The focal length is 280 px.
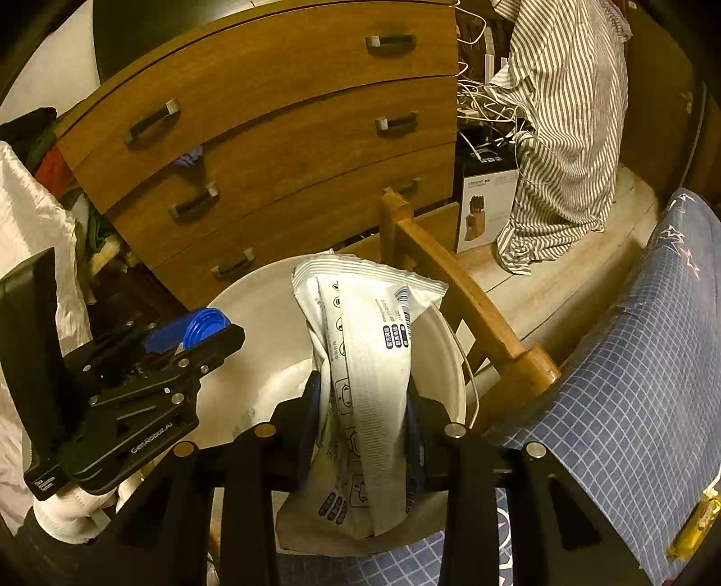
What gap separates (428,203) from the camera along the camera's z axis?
68.7 cm

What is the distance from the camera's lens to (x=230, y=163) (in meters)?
0.394

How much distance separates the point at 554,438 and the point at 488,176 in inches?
28.18

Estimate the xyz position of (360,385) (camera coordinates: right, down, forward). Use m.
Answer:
(0.000, 0.027, 0.097)

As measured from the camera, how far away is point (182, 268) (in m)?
0.495

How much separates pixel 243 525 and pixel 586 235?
132.9 cm

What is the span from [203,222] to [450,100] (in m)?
0.579

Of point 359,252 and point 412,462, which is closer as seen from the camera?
point 412,462

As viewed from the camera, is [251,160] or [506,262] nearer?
[251,160]

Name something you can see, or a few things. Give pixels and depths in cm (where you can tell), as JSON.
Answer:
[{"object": "box", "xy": [487, 211], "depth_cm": 76.0}, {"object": "wooden bed rail", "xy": [468, 307], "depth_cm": 21.8}, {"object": "cap", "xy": [203, 326], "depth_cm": 16.9}, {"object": "blue star-print sheet", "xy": [631, 383]}, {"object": "crumpled white printed pouch", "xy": [365, 342], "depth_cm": 10.3}]

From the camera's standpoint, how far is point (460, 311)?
23.2cm

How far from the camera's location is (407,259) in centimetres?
29.6

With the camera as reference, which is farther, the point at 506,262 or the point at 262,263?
the point at 506,262

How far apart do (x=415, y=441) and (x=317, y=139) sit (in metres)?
0.511

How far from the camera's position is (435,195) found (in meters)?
0.678

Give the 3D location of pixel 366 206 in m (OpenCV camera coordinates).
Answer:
(0.016, -0.237, 0.610)

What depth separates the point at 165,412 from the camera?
0.305ft

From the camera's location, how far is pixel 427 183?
0.633 metres
